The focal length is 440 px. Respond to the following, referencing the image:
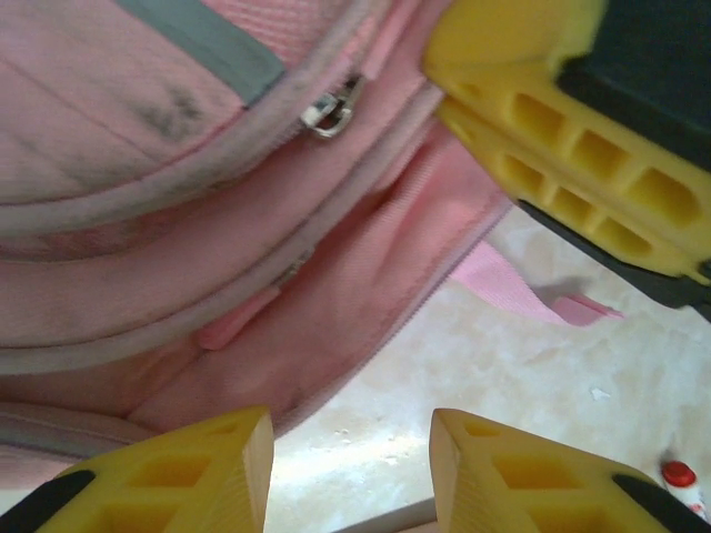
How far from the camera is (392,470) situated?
0.647ft

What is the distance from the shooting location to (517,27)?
0.067 meters

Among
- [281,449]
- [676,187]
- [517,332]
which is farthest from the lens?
[517,332]

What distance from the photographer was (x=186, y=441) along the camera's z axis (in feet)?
0.245

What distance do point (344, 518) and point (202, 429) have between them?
0.455 ft

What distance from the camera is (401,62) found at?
94 mm

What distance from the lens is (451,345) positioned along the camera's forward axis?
0.205 m

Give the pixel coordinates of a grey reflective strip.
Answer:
(206, 38)

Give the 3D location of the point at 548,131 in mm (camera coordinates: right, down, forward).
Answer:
(34, -23, 73)

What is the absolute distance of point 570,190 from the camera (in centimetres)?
8.0

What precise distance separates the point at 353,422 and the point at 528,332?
10.1 centimetres

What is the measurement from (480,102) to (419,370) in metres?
0.143

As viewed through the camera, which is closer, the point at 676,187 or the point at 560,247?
the point at 676,187

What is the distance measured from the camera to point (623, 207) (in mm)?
70

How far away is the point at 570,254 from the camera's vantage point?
0.749 feet

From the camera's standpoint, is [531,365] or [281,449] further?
[531,365]

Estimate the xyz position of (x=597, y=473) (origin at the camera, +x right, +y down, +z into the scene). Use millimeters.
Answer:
(37, 30, 65)

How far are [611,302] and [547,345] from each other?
1.98 inches
